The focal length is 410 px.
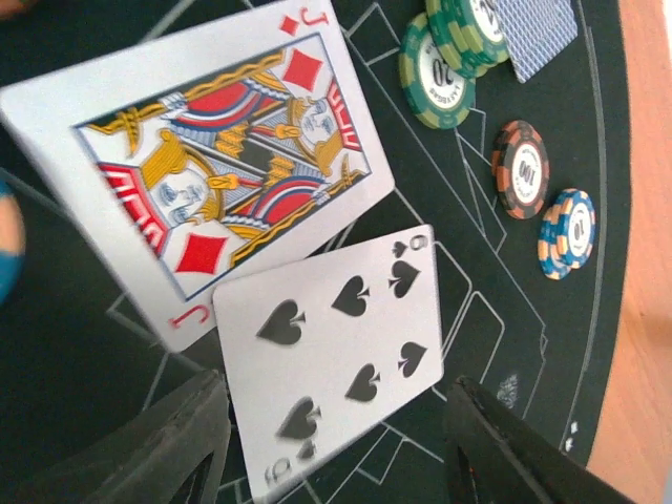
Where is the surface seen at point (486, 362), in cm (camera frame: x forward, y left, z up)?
(18.4, -6.7, -5.0)

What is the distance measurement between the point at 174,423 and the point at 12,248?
0.039 m

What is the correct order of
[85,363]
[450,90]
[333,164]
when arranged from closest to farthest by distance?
[85,363] → [333,164] → [450,90]

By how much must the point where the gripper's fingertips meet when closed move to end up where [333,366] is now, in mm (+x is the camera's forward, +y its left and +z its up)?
(31, 2, -2)

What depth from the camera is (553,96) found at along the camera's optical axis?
20.7 centimetres

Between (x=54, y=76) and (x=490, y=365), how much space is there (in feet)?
0.610

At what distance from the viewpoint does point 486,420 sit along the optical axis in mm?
72

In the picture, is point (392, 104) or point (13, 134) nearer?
point (13, 134)

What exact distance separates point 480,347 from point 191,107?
14.9 cm

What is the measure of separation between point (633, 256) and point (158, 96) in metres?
0.341

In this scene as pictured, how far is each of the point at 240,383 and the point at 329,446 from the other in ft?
0.132

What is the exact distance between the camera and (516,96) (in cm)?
18.4

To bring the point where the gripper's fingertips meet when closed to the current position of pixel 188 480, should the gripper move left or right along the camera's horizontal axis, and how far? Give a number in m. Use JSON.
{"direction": "left", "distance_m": 0.029}

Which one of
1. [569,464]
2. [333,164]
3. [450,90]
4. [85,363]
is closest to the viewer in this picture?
[569,464]

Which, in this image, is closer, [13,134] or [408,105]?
[13,134]

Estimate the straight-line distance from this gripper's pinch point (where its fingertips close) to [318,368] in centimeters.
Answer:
2.9

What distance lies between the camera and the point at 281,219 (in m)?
0.112

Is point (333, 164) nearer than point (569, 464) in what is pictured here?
No

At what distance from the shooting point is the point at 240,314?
0.106 meters

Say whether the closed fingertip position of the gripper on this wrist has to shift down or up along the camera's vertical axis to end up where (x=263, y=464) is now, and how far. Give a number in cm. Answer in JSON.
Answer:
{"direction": "down", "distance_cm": 2.5}

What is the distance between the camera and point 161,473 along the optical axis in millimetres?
61

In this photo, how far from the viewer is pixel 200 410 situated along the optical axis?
7.4 cm

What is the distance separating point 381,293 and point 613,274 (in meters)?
0.225

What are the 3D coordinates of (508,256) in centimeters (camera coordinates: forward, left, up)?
(19.0, -8.0, -0.3)

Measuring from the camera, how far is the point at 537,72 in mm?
194

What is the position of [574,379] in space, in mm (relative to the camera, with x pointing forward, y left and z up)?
(250, -146, -79)

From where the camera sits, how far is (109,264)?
0.086 meters
